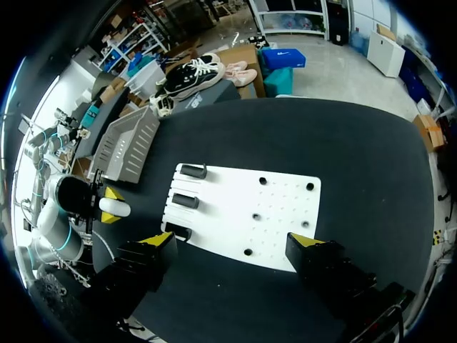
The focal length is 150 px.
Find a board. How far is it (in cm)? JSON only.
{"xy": [285, 215], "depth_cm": 22.5}
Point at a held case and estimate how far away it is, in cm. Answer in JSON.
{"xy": [116, 207], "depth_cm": 17.6}
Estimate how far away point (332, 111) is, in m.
0.254
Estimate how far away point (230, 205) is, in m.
0.262
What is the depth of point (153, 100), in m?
0.816
